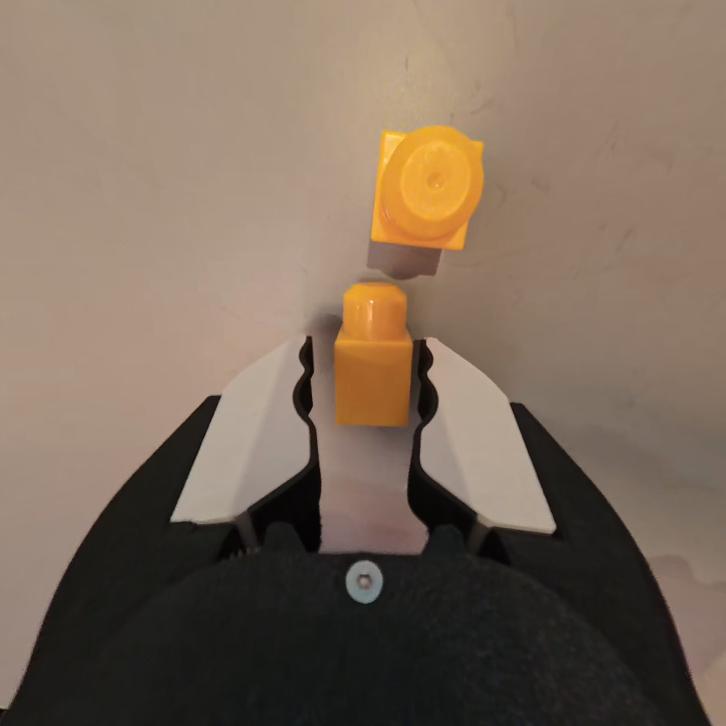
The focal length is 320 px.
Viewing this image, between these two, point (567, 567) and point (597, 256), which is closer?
point (567, 567)

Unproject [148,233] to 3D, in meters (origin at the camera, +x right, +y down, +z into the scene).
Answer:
(-0.097, -0.059, 0.144)

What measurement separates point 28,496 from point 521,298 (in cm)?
31.2

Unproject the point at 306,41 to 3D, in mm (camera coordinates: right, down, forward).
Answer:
(-21, -119, 118)

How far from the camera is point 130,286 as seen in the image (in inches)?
6.02

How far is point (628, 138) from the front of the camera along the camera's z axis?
0.12 meters

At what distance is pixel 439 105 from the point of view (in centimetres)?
12.3

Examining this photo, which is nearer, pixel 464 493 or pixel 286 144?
pixel 464 493

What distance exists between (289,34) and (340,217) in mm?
64

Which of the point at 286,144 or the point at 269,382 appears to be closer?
the point at 269,382

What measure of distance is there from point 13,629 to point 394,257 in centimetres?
39.9

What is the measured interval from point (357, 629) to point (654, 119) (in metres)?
0.19

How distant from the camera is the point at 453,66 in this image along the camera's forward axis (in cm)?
11.9

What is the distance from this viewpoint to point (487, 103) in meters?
0.12

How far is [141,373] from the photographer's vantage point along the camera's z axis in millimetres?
169

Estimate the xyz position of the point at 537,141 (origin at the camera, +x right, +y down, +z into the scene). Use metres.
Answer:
(0.070, -0.089, 0.126)

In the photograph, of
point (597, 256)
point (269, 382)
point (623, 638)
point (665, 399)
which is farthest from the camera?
point (665, 399)

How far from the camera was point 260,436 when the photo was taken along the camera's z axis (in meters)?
0.08

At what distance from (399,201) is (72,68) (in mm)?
146

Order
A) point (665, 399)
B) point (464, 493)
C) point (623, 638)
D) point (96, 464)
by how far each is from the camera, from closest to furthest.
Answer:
point (623, 638), point (464, 493), point (665, 399), point (96, 464)

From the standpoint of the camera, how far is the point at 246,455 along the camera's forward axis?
74 mm

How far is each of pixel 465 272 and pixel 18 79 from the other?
0.639ft

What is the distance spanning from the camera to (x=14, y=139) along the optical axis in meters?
0.13
